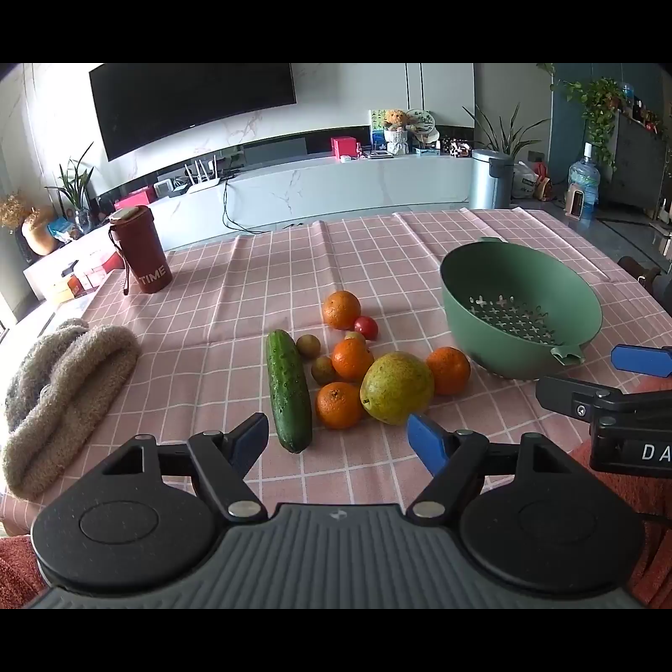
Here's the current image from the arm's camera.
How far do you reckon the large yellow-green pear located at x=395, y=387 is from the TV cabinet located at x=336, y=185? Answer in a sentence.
The vector from the large yellow-green pear located at x=395, y=387 to the TV cabinet located at x=336, y=185 has a length of 164.9 centimetres.
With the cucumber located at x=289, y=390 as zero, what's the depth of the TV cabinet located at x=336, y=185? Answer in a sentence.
The TV cabinet located at x=336, y=185 is more remote from the camera than the cucumber located at x=289, y=390 by 132.8 centimetres.
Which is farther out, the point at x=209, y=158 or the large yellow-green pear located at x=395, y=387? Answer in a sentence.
Of the two, the point at x=209, y=158 and the large yellow-green pear located at x=395, y=387, the farther is the point at x=209, y=158.
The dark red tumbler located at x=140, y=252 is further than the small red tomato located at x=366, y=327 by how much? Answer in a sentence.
The depth offset of the dark red tumbler located at x=140, y=252 relative to the small red tomato located at x=366, y=327 is 10.2 centimetres.
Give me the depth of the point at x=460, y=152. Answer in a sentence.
The camera sees the point at x=460, y=152 at a depth of 157.8 centimetres.
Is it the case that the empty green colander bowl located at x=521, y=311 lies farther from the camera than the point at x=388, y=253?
No.
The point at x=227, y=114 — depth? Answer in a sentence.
The point at x=227, y=114 is at a depth of 131.7 centimetres.
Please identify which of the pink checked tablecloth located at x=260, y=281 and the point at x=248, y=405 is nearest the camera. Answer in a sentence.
Between the pink checked tablecloth located at x=260, y=281 and the point at x=248, y=405, the lens is nearest to the point at x=248, y=405.
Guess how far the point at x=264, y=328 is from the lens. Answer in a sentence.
The estimated depth of the point at x=264, y=328 from the camera is 39.3 centimetres.
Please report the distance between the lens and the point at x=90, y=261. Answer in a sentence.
The estimated depth of the point at x=90, y=261 from the camera is 141.1 centimetres.
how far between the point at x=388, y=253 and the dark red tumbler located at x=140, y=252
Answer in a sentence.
The distance separating the point at x=388, y=253 and the dark red tumbler located at x=140, y=252 is roughly 43.3 centimetres.
